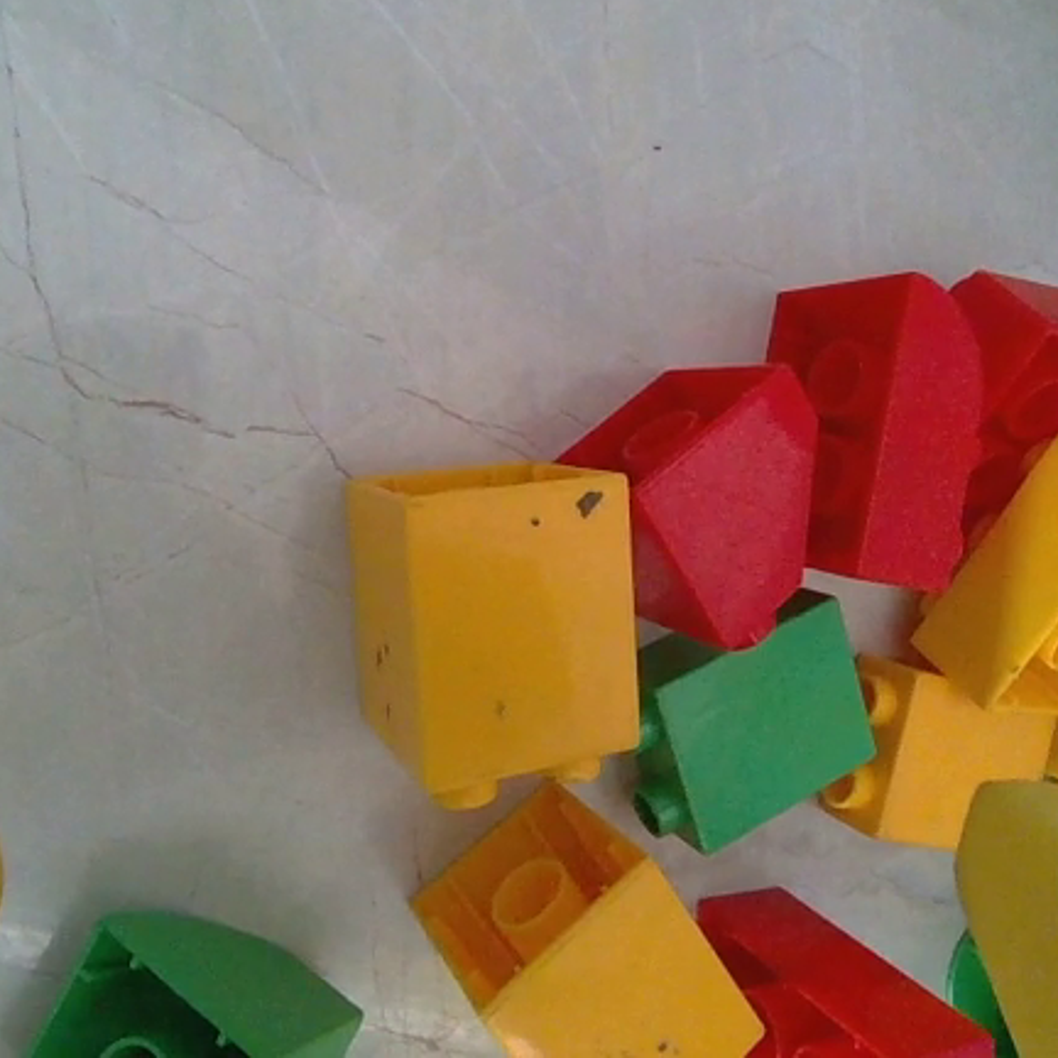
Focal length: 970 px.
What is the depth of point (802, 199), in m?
0.174
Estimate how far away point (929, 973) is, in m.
0.198
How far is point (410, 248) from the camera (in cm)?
14.8
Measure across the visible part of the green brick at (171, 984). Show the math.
Real size ≈ 3.7 cm
Edges: (67, 984), (331, 984)
Size in pixels = 331 − 67 = 264 px
